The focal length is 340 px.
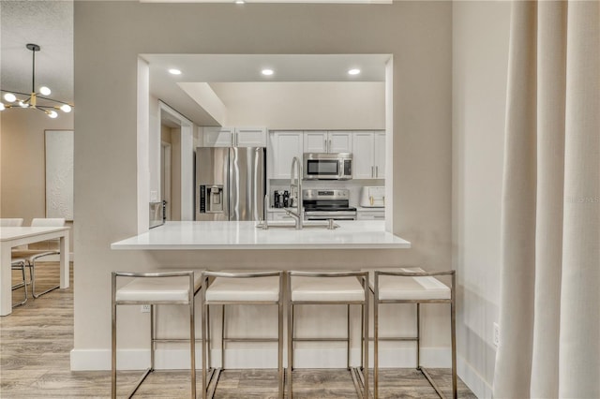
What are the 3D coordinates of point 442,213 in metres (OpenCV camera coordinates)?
(0.97, 0.09, 2.31)

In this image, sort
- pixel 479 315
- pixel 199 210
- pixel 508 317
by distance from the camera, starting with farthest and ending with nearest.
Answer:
1. pixel 199 210
2. pixel 479 315
3. pixel 508 317

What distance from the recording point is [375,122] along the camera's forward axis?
5.61m

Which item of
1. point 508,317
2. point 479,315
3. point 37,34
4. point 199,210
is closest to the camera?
point 508,317

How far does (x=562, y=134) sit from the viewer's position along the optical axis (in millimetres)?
889

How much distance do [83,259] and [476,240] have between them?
2492 mm

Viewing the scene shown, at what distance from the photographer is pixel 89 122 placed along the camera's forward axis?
2.25 meters

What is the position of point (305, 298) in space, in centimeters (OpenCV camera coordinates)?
(3, 52, 180)

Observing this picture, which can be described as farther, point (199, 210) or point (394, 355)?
point (199, 210)

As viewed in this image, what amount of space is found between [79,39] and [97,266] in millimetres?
1497

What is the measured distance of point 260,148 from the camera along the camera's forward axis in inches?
200

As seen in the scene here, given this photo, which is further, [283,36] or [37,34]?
[37,34]

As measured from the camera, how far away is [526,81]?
3.22 feet

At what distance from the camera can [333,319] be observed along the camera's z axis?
2.35m

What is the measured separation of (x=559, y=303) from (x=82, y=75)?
2.73 meters

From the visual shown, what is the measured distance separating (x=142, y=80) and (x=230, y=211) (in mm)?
2848

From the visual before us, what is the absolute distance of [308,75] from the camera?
8.86ft

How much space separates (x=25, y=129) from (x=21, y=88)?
1.04 meters

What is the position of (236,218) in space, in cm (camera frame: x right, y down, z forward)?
(-92, 28, 498)

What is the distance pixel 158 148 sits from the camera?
3178 millimetres

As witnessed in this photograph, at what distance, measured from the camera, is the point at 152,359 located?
2.27 meters

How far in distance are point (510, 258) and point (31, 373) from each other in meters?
2.86

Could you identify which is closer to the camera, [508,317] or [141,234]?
[508,317]
